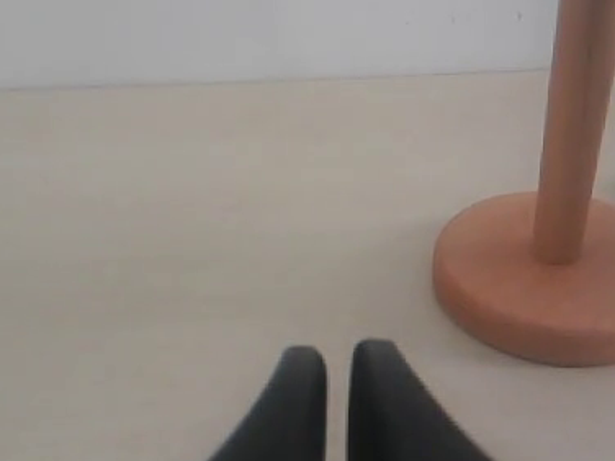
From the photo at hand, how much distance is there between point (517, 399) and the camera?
0.356 metres

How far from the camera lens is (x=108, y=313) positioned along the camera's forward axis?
42.5 centimetres

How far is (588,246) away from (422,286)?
88mm

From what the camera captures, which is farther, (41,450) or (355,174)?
(355,174)

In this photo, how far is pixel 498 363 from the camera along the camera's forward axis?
0.375m

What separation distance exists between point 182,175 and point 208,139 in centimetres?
5.5

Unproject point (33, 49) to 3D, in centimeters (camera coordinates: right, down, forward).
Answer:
(-21.7, -14.4, 65.1)

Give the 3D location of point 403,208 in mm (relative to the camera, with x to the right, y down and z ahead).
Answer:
(59, -14, 495)

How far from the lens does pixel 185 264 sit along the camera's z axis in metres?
0.459

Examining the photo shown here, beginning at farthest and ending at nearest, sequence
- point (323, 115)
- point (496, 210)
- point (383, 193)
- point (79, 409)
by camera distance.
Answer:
point (323, 115), point (383, 193), point (496, 210), point (79, 409)

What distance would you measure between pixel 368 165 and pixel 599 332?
8.73 inches

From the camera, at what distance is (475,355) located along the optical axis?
380 millimetres

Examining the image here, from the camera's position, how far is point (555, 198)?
1.236ft

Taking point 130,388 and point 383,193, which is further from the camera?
point 383,193

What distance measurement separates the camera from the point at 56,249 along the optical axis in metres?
0.479

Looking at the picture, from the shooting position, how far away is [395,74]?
0.668 m

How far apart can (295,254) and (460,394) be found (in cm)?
13.9

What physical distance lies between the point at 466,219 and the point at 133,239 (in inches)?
7.72

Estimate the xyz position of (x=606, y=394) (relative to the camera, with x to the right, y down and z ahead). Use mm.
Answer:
(133, 73, 355)

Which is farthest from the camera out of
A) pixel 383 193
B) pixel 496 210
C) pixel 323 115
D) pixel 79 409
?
pixel 323 115

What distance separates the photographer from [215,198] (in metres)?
0.517

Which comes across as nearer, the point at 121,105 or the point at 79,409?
the point at 79,409

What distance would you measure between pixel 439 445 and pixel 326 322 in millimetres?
324
